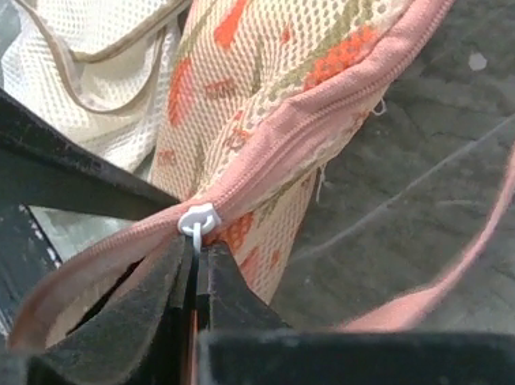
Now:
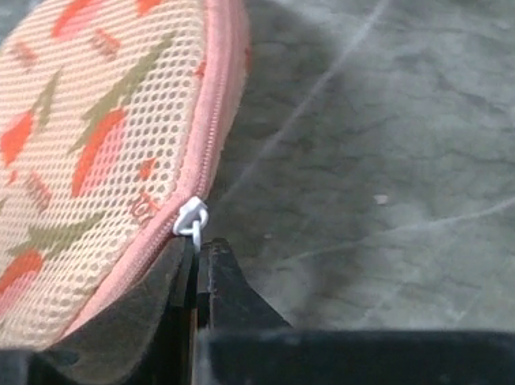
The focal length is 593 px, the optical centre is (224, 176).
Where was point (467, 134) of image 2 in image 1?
out of view
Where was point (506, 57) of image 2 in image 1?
out of view
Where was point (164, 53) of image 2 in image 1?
out of view
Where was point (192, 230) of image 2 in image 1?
on the gripper
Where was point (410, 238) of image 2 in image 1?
out of view
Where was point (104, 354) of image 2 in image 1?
on the gripper
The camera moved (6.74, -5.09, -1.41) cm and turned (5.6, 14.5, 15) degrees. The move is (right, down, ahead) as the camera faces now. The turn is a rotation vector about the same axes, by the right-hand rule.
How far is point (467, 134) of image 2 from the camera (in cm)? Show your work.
Match in image 1: out of view, so can't triangulate
Depth by eye ≈ 20.7 cm
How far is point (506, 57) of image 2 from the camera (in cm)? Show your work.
Match in image 1: out of view, so can't triangulate
Depth by eye ≈ 20.4 cm
